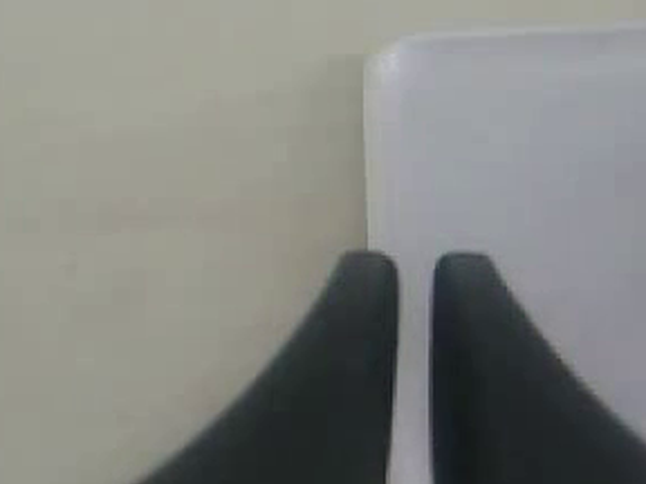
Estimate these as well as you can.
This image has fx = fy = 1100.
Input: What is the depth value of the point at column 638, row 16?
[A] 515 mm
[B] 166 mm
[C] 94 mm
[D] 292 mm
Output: [A]
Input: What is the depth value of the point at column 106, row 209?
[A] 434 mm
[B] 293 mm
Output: [A]
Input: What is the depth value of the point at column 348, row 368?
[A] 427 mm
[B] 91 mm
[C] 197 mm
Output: [B]
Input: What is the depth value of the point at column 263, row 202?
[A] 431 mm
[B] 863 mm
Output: [A]
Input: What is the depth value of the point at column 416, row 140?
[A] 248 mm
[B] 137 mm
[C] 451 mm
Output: [C]
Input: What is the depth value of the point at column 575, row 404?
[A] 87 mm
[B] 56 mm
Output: [A]
